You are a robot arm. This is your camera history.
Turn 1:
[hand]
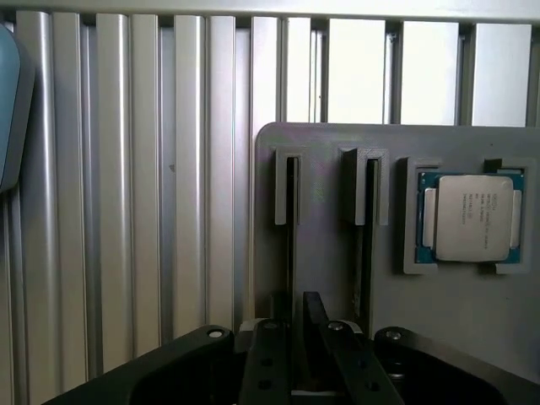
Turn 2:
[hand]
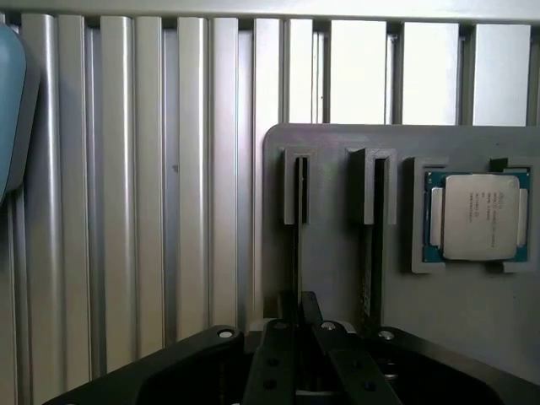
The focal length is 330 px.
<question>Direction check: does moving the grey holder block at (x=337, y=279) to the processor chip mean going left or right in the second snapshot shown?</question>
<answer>right</answer>
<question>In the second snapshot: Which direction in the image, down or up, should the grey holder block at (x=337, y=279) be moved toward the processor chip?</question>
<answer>up</answer>
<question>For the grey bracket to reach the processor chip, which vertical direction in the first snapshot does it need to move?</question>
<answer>down</answer>
